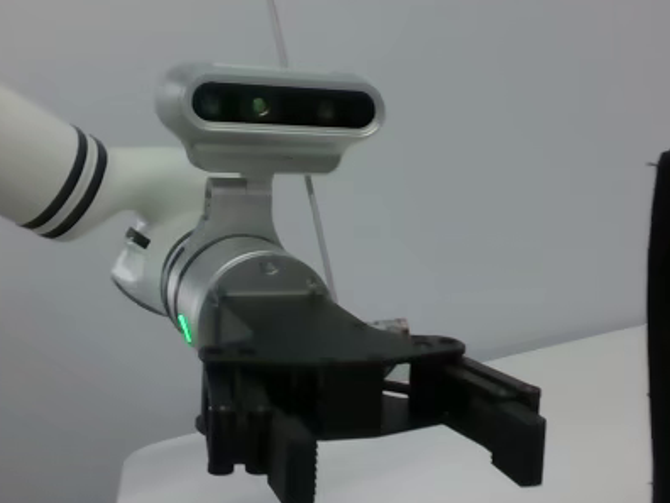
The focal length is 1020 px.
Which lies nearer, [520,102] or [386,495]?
[386,495]

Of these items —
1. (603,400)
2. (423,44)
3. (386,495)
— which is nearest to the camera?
(386,495)

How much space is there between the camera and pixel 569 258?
0.884 meters

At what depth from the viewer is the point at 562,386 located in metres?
0.766

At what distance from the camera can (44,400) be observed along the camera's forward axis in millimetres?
841

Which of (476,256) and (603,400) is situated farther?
(476,256)

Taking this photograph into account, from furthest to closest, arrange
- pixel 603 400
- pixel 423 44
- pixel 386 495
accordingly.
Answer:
pixel 423 44, pixel 603 400, pixel 386 495

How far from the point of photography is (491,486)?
607 millimetres

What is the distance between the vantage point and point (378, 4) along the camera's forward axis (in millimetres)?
833

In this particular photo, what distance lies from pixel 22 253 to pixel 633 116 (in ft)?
1.705

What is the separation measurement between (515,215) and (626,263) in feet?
0.354

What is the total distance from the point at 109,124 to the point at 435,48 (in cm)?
27.5

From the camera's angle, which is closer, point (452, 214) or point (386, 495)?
point (386, 495)

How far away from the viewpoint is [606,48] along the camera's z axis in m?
0.860

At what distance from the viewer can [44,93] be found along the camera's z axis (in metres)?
0.812

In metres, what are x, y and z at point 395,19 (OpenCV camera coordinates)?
(0.050, -0.191, 0.836)

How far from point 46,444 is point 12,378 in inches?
2.39

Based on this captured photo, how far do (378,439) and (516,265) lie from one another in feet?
0.762

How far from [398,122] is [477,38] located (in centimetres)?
9.7

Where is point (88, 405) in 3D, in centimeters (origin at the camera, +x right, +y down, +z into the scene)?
(-20.0, 12.5, 84.5)

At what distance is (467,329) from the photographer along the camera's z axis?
882mm

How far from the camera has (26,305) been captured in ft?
2.722

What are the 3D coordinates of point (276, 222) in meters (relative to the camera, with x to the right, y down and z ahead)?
(-0.049, -0.024, 0.850)
